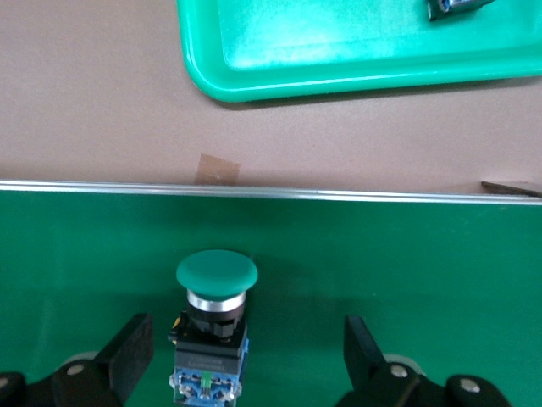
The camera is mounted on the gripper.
Give the range difference of point (469,83) relative to the green button at pixel (216,276). Give it in m. Format: JSON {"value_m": 0.065}
In this picture, how far from the camera is point (127,316)? Give it in m. Format: JSON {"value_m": 0.182}
Estimate the camera's range to point (221,199). Give it in m. Format: JSON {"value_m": 0.168}
Next: depth of point (362,137) minus depth of point (200,369). Give it in m. Format: JSON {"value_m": 0.079}
In this picture, how far from the camera is point (280,52)? Give it in m. Format: JSON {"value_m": 0.219}
What's the z-distance of point (126,73) from the camera? Give it in m. Format: JSON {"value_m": 0.225}
